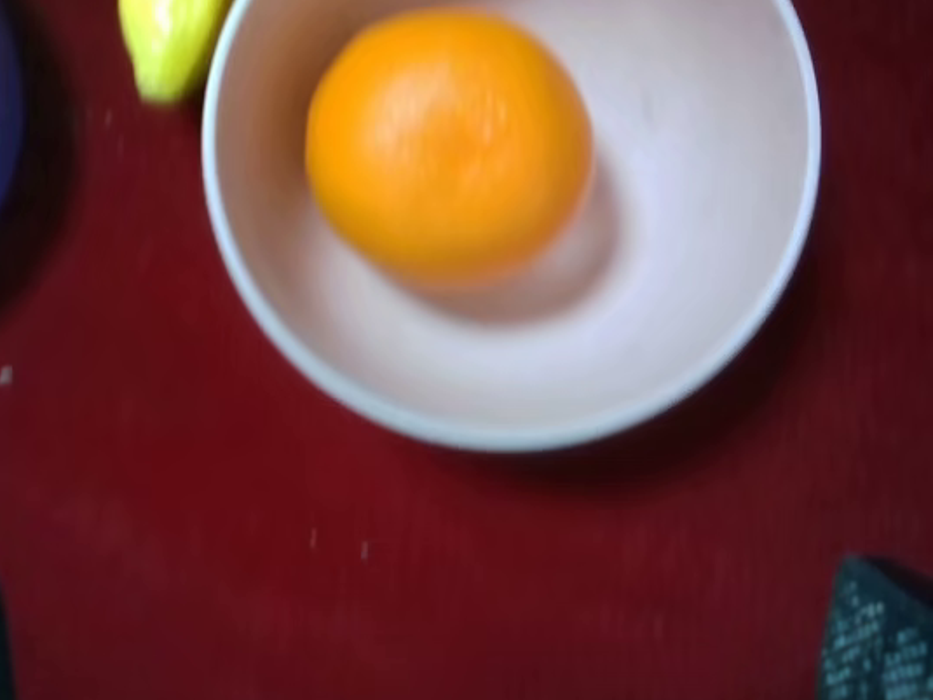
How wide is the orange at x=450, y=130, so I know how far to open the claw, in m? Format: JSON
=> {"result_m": 0.072}
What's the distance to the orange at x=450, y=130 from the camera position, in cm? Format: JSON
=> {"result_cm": 26.0}
